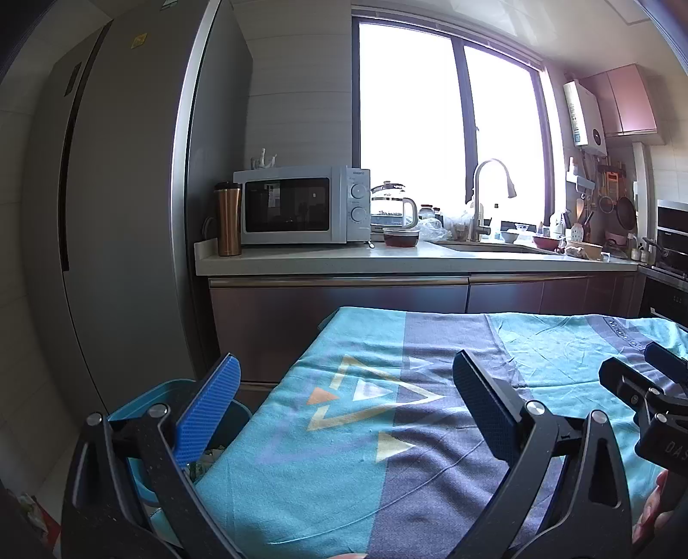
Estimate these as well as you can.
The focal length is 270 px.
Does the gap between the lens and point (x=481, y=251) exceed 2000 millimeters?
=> no
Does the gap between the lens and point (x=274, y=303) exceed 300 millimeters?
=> yes
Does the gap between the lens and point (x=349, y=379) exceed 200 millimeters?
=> yes
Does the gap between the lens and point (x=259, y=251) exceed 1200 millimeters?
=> no
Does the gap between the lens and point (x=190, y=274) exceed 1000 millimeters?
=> no
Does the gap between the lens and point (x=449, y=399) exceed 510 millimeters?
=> no
